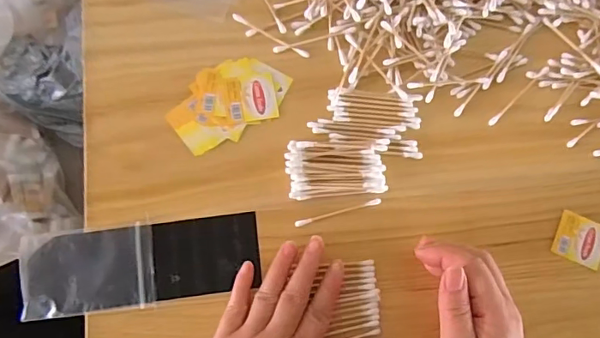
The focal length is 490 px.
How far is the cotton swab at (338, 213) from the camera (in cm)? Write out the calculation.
Opposite edges: (294, 225), (381, 200)
Real size ≈ 7.4 cm
Size in the image = √((381 − 294)² + (225 − 200)²) = 91 px
Distance from the camera = focal length × real size ÷ size in the image = 490 × 7.4 ÷ 91 = 39.8 cm
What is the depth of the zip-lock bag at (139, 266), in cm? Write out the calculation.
Opposite edges: (19, 281), (259, 252)
Real size ≈ 19.1 cm
Size in the image = √((259 − 19)² + (281 − 252)²) = 242 px
Distance from the camera = focal length × real size ÷ size in the image = 490 × 19.1 ÷ 242 = 38.7 cm
